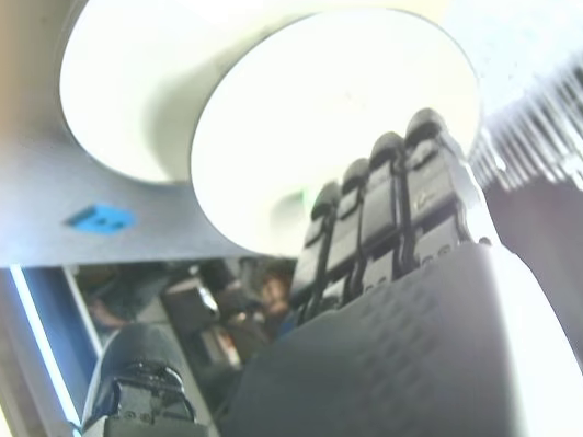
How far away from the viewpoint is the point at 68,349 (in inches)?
19.29

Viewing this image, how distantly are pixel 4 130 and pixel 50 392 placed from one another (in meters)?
0.40

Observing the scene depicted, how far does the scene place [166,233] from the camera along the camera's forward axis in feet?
1.26

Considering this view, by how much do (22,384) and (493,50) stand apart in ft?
1.99

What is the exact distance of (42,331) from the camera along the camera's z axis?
1.578 feet

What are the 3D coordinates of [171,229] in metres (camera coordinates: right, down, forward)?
(-0.121, 0.012, 0.379)

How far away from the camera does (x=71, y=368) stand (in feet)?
1.56

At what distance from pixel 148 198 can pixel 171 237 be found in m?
0.10

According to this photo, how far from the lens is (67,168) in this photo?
22.1 centimetres

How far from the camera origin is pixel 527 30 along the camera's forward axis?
30.4cm

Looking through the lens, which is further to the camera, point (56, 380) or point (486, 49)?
point (56, 380)

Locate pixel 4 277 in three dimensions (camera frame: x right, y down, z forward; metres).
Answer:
(-0.370, 0.078, 0.489)

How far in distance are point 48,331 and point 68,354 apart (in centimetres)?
3.9

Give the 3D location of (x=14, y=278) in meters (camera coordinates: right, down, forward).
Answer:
(-0.364, 0.081, 0.498)

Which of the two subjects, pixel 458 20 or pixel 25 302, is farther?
pixel 25 302

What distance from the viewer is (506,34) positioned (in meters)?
0.30

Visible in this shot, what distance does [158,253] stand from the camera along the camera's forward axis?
1.382 feet

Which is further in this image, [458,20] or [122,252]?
[122,252]

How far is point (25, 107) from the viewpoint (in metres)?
0.17

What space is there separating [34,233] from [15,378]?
27.7 cm

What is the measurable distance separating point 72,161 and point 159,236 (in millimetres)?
171
